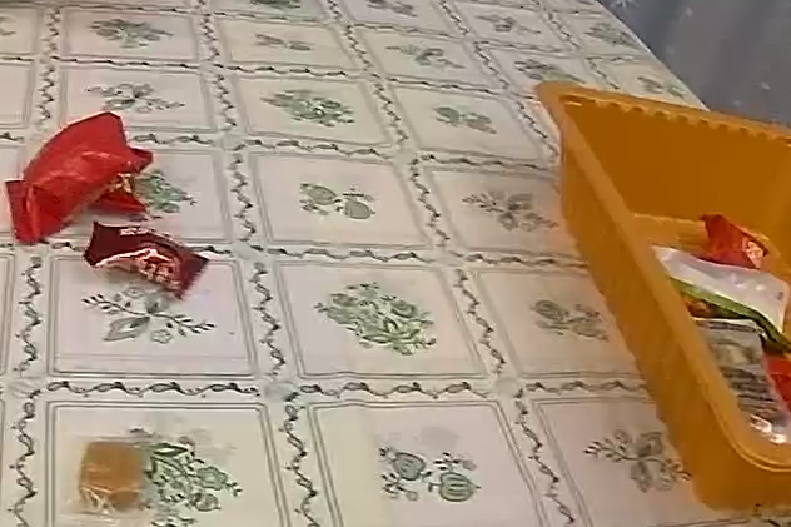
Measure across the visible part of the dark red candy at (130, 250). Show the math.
Real span ≈ 5.1 cm
Edges: (90, 236), (198, 276)
Apparent span = √((198 - 90)² + (276 - 236)²) = 115 px
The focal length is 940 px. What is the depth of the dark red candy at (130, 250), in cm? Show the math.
Distance = focal length × real span / apparent span = 940 × 5.1 / 115 = 41.7 cm
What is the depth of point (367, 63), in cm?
59.6
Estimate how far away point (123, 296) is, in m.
0.399
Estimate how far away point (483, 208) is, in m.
0.498
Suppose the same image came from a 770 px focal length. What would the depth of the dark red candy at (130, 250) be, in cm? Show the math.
Distance = focal length × real span / apparent span = 770 × 5.1 / 115 = 34.1 cm
